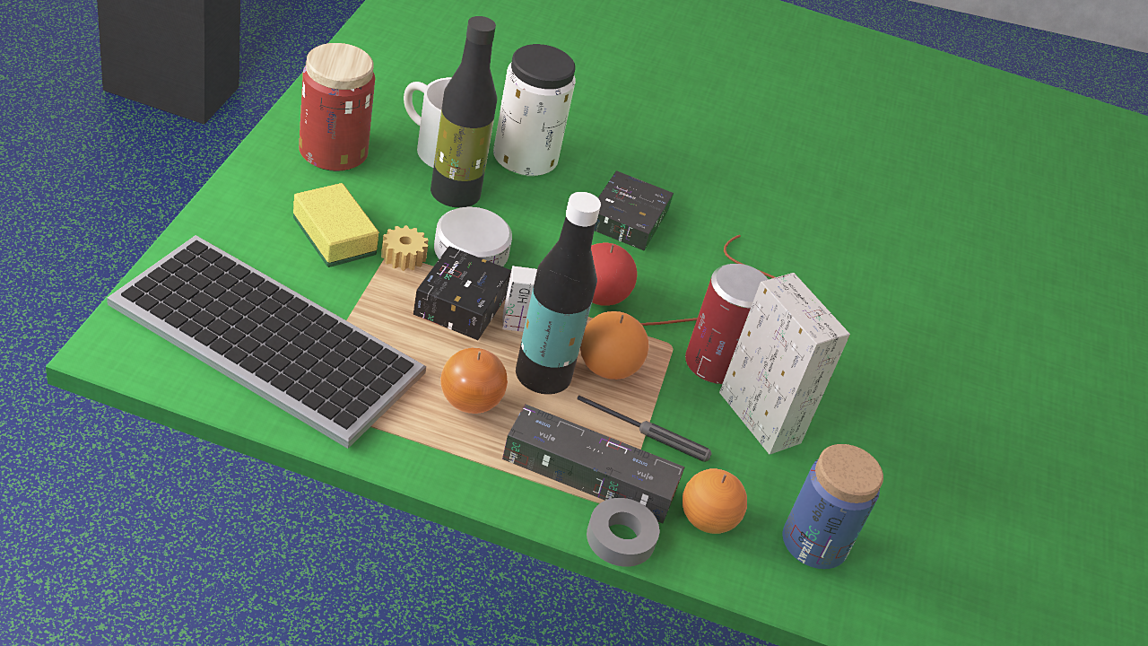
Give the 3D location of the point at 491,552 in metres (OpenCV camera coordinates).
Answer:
(-0.136, 0.376, 2.230)

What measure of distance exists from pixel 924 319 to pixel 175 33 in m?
1.783

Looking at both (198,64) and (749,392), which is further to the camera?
(198,64)

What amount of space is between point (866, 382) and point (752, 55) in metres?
0.648

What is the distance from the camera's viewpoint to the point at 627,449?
131.4 centimetres

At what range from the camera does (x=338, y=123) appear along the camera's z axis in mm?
1546

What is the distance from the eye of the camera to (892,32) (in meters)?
3.737

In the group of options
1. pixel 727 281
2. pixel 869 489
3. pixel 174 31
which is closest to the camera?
pixel 869 489

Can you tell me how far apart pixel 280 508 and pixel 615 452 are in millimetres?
1061

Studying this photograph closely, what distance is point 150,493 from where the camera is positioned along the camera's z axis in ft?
7.186

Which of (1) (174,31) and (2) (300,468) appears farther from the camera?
(1) (174,31)

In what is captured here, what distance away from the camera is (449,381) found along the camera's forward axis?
1.328 meters

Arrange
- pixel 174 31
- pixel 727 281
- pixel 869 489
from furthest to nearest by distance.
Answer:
pixel 174 31 > pixel 727 281 > pixel 869 489

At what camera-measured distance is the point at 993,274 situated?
169.0cm

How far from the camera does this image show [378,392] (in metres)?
1.337

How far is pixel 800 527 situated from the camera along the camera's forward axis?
1277mm

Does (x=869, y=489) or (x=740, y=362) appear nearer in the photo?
(x=869, y=489)

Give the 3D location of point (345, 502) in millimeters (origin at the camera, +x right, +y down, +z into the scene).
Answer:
(-377, 297, 2248)

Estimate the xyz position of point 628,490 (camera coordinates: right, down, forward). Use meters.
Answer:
(0.052, 0.159, 1.291)

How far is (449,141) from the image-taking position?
1532 mm

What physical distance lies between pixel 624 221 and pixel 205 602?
952mm

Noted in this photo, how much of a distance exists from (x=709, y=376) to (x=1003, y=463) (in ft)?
1.072

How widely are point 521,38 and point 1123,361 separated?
88.9 cm
